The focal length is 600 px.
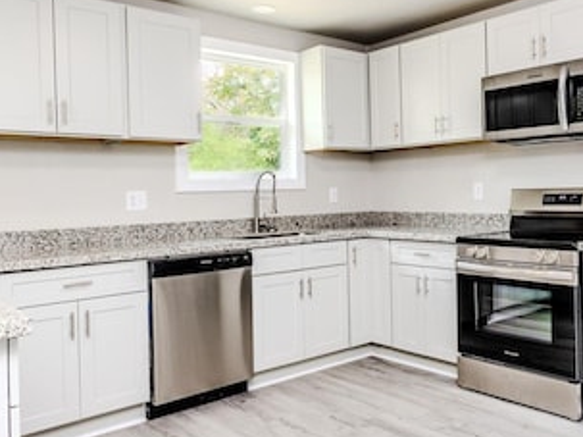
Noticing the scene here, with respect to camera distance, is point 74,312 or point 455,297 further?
point 455,297

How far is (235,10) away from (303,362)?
7.74ft

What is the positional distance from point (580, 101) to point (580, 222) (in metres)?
0.75

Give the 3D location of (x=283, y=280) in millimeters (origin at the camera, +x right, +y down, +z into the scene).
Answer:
(-31, 377, 3762)

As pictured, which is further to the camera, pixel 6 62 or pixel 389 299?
pixel 389 299

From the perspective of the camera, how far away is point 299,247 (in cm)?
383

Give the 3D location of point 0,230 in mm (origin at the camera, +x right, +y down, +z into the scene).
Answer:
(-1478, 54, 3335)

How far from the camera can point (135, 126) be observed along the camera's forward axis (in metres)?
3.49

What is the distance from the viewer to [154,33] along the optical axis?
11.7ft

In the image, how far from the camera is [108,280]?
124 inches

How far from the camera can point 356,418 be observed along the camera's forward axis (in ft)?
10.3

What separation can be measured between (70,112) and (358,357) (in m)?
2.42

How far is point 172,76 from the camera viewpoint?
3.62 meters

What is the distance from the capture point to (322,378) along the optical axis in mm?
3836

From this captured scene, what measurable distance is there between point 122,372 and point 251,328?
2.43 ft

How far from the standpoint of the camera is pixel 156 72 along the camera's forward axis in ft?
11.7

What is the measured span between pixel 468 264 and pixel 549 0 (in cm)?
167

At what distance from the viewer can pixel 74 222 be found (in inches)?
140

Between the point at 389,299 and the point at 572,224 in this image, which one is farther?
the point at 389,299

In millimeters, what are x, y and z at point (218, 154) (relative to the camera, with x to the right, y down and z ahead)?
(-477, -436, 4170)

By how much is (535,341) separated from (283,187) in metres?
2.10
